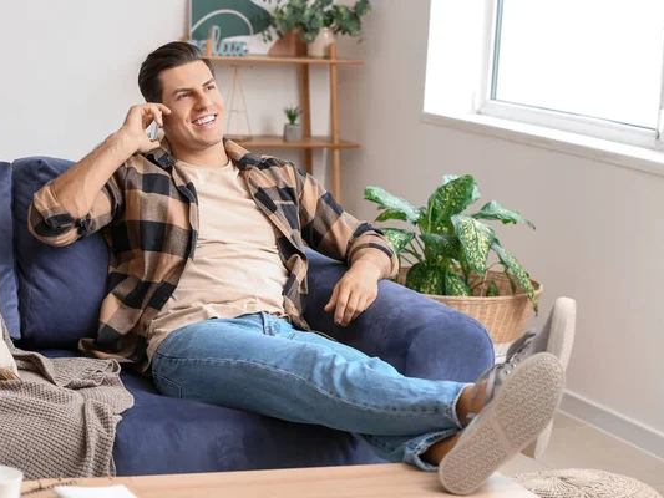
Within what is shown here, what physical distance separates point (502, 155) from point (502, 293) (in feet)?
3.09

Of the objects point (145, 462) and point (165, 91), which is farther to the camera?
point (165, 91)

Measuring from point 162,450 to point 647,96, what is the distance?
8.48 feet

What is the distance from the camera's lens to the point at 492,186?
5709 millimetres

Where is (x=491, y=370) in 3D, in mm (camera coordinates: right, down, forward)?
(263, 201, 2659)

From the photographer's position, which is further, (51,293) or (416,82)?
(416,82)

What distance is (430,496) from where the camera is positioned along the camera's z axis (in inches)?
99.2

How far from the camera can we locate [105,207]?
353 centimetres

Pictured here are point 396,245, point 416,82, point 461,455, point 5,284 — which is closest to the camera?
point 461,455

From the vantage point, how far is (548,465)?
14.5 ft

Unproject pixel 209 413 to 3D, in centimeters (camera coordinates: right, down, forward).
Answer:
(-24, 32, 310)

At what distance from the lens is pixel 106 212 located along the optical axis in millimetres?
3545

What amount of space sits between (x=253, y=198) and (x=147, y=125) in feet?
0.99

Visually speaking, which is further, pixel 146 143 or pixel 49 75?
pixel 49 75

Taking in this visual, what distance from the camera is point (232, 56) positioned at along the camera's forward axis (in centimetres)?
673

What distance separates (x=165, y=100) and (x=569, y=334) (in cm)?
151

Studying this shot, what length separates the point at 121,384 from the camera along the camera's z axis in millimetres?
3302

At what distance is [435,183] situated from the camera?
20.4 ft

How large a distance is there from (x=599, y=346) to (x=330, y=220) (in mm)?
1356

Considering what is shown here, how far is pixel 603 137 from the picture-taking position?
5.23m

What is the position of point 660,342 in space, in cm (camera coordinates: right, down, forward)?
(94, 27, 461)

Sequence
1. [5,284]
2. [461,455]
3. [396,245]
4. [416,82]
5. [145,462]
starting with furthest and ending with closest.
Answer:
[416,82]
[396,245]
[5,284]
[145,462]
[461,455]

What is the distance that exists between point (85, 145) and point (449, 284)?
105 inches
